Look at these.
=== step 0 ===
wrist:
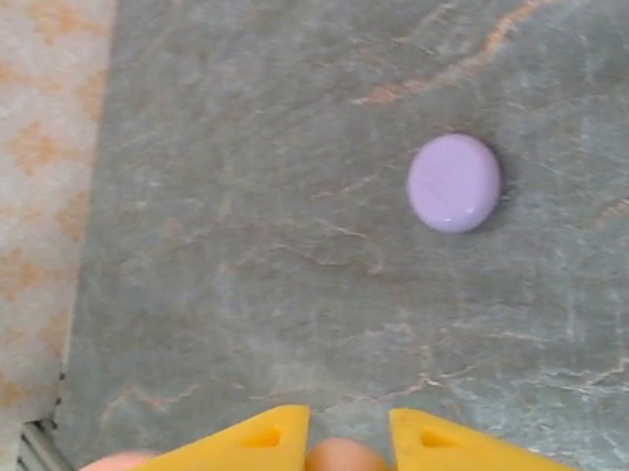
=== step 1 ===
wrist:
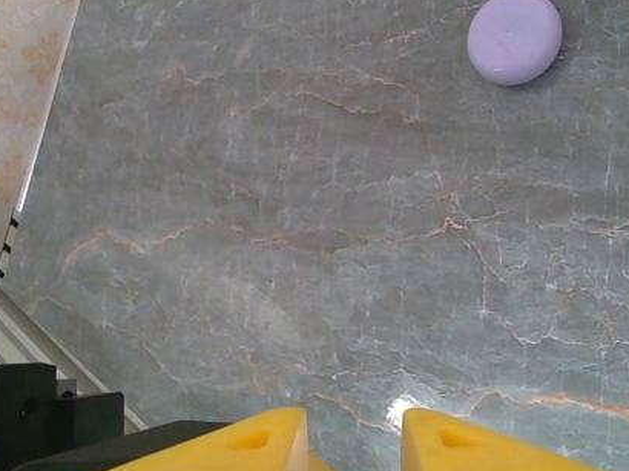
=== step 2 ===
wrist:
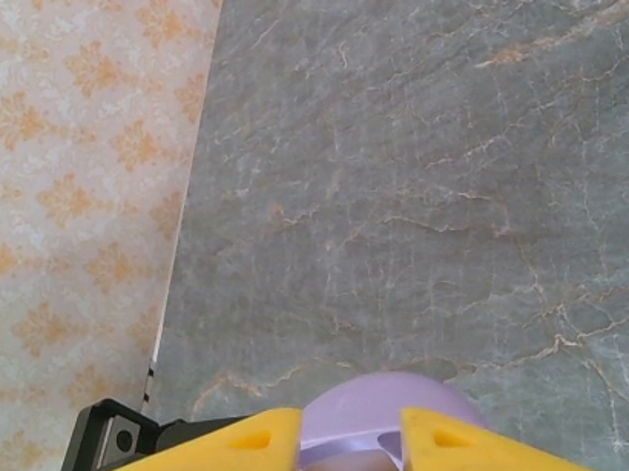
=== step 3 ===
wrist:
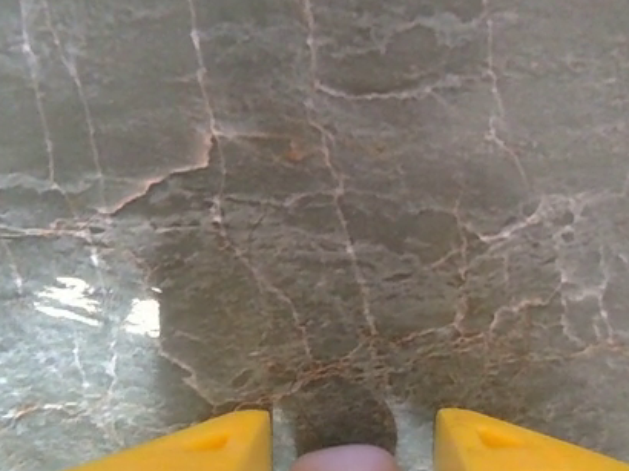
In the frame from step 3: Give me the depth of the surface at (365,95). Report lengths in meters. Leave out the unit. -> 0.076
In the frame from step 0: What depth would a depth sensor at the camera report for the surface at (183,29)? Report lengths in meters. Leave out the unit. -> 0.514
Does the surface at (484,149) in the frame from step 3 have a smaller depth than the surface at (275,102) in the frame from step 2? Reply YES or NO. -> YES
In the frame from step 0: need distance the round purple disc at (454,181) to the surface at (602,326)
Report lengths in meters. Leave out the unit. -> 0.093
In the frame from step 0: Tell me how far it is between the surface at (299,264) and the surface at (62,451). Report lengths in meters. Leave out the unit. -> 0.421
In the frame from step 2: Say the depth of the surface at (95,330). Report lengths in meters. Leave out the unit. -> 0.706
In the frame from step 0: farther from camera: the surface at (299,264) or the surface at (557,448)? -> surface at (299,264)
